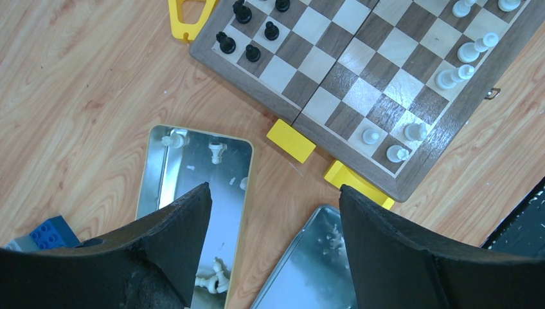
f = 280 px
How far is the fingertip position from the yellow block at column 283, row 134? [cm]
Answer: 15.7
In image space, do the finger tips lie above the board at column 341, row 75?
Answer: no
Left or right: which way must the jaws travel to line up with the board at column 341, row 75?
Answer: right
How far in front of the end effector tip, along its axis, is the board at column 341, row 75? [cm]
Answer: 16.9
